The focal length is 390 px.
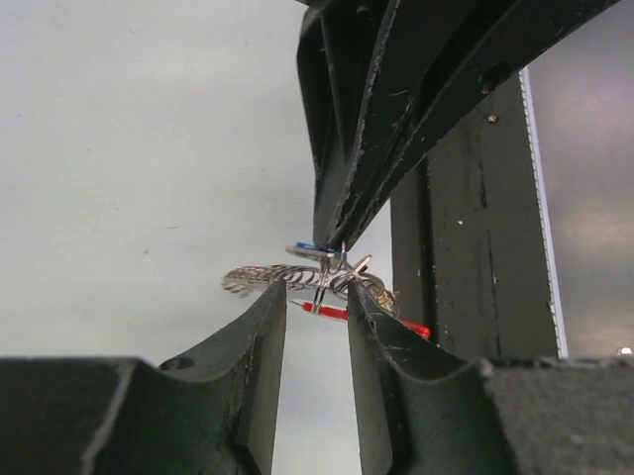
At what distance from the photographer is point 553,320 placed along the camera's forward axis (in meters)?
0.381

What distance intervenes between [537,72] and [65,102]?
545 mm

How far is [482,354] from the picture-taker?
0.371 metres

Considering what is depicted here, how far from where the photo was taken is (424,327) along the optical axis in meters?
0.378

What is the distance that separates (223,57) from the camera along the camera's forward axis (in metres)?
0.449

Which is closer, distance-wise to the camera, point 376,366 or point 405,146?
point 376,366

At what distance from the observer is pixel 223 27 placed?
1.509 ft

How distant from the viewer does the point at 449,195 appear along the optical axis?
411 mm

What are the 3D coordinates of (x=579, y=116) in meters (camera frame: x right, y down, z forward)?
(0.299, -0.144, 0.444)

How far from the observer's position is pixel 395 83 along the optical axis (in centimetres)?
11.9

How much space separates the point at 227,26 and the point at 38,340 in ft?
1.307

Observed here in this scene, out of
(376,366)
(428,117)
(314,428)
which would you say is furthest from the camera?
(314,428)

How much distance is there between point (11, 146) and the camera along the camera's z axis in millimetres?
412

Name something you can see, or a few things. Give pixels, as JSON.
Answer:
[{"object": "blue key", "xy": [312, 247]}, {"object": "keyring", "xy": [260, 278]}]

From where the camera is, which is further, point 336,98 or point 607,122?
point 607,122

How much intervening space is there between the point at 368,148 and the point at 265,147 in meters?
0.306

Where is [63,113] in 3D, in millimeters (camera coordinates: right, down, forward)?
(-284, -141, 424)

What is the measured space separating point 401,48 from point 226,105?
359 mm
